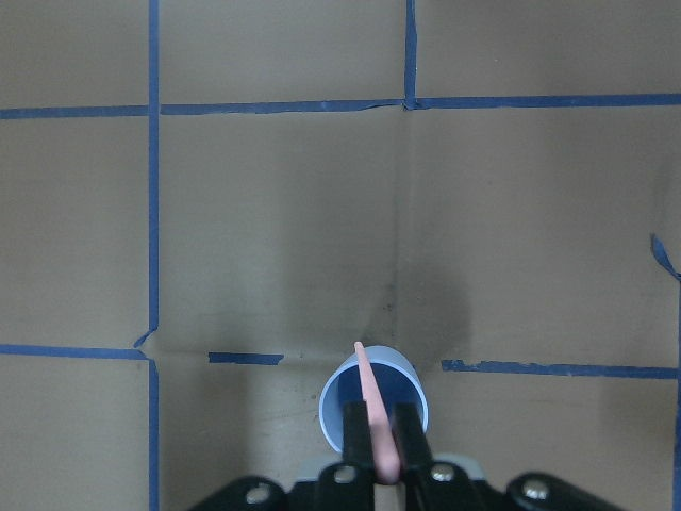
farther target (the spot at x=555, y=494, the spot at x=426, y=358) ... spot at x=426, y=358
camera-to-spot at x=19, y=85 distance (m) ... 0.495
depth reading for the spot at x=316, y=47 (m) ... 0.459
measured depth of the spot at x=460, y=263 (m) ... 0.449
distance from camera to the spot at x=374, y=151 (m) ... 0.456
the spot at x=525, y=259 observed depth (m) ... 0.443
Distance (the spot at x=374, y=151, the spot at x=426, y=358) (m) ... 0.197
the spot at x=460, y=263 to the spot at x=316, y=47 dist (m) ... 0.241
